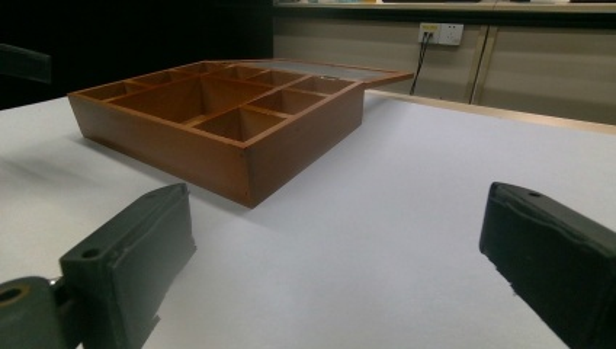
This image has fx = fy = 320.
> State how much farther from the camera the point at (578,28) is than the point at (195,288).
0.913 metres
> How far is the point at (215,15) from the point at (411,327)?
1.263 metres
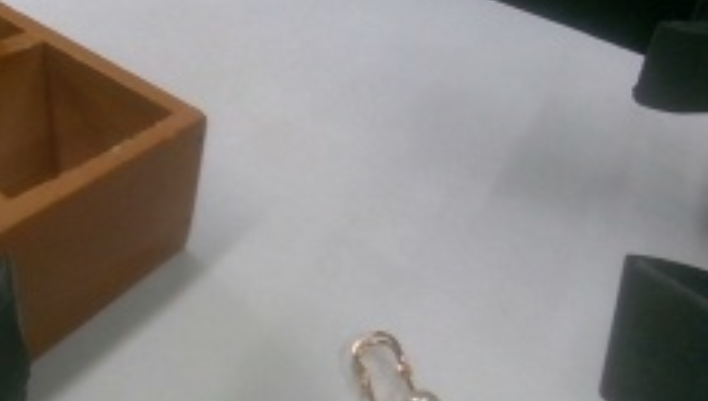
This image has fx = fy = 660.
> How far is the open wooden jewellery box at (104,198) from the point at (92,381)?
0.049 metres
